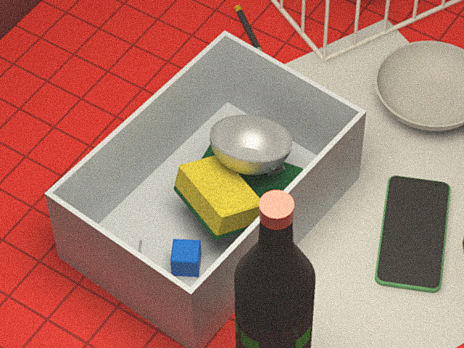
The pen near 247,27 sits 1.59 m from the camera.
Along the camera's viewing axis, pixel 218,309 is 1.30 m out.
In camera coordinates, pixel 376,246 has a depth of 1.39 m.
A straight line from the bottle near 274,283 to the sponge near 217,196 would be 0.24 m long.
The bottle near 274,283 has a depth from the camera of 1.11 m.
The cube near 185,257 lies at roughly 1.35 m from the camera.
